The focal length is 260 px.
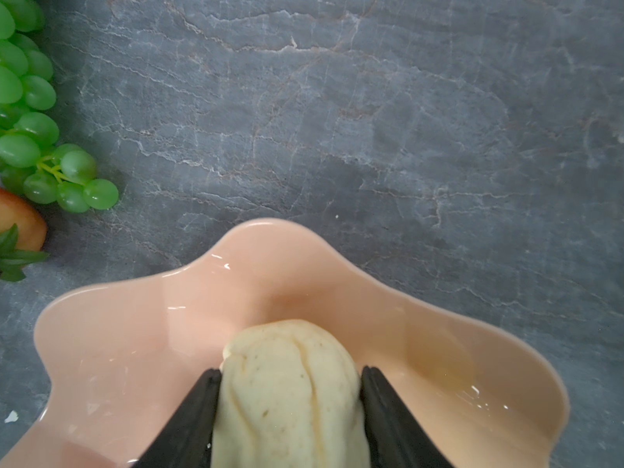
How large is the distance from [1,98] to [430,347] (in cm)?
25.0

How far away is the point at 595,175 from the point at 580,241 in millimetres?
35

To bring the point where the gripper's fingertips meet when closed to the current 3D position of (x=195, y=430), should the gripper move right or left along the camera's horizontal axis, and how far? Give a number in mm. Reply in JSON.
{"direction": "left", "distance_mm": 21}

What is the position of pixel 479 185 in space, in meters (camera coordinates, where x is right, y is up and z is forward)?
(0.096, 0.026, 0.161)

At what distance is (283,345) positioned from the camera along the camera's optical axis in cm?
8.9

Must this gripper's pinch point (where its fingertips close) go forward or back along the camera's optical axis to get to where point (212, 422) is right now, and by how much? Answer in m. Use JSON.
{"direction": "back", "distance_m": 0.017}

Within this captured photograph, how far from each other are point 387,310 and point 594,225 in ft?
0.449

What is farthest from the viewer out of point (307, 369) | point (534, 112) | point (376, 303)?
point (534, 112)

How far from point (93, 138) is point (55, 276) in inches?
3.66

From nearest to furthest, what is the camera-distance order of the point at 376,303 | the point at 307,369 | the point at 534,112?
1. the point at 307,369
2. the point at 376,303
3. the point at 534,112

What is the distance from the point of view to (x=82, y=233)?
166 millimetres

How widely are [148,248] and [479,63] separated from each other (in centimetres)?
23.0

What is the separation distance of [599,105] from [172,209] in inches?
10.08

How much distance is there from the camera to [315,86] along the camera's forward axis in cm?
16.5

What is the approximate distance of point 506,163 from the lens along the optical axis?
160 mm

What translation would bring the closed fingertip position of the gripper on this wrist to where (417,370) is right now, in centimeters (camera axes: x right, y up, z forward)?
(5.5, -0.7, 2.7)

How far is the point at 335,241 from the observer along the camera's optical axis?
162 millimetres

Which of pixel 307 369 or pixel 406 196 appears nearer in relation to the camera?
pixel 307 369

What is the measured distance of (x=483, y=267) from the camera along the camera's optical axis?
0.523 ft

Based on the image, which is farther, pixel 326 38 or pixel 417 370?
pixel 326 38

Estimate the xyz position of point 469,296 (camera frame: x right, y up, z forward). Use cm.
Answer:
(8.9, -3.4, 15.9)

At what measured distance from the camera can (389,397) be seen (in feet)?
0.258

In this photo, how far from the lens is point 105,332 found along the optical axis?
0.367 ft

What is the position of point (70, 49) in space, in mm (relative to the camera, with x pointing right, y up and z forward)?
(-171, 123, 170)

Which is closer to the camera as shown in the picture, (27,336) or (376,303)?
(376,303)

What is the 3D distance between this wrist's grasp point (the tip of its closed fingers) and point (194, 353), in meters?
0.074

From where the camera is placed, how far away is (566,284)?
158 mm
